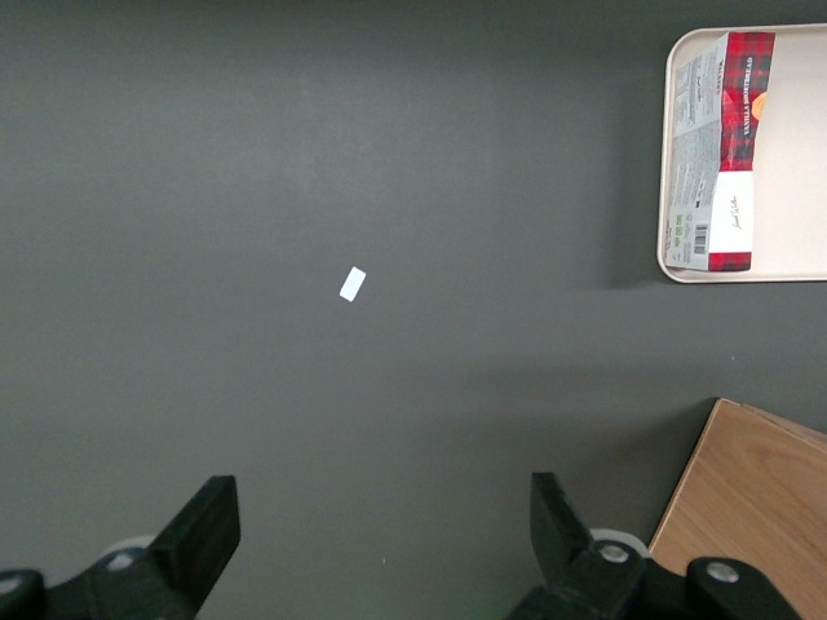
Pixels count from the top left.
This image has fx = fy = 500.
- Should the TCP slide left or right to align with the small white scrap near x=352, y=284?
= left
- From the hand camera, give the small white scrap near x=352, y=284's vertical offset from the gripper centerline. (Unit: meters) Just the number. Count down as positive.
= -0.020
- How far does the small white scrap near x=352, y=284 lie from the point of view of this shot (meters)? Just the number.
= 0.577
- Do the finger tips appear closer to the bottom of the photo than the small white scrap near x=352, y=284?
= yes
